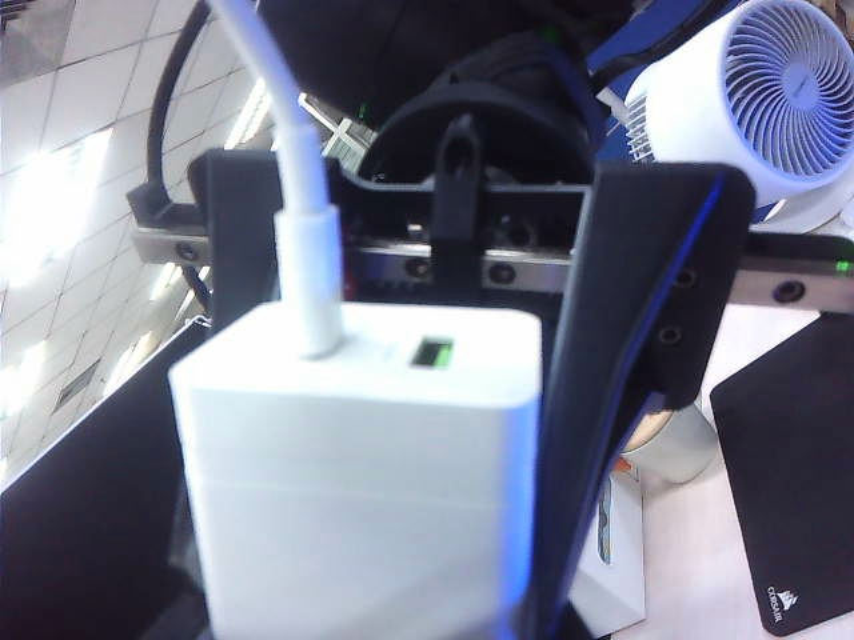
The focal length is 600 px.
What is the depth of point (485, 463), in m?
0.067
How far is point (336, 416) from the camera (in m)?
0.068
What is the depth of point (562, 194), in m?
0.132
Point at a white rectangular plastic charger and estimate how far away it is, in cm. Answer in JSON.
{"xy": [360, 479], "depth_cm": 7.1}
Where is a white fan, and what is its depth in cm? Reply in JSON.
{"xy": [754, 96], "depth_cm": 57.0}
